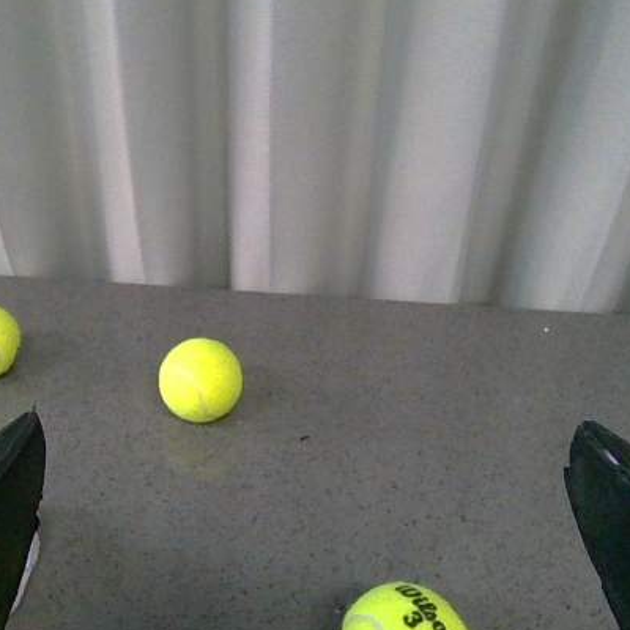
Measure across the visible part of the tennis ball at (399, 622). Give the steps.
Actual size ≈ 6.0 cm
Edges: (344, 622), (462, 622)
Size in pixels = 462 - 344 = 118 px
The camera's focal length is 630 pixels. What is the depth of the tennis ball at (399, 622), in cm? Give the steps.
Distance from the camera = focal length * actual size / size in pixels = 630 * 6.0 / 118 = 32.0 cm
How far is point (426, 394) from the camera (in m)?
0.563
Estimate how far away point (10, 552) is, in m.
0.088
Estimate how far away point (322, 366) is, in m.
0.599
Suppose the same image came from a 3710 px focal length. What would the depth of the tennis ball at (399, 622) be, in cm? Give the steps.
Distance from the camera = focal length * actual size / size in pixels = 3710 * 6.0 / 118 = 188.6 cm
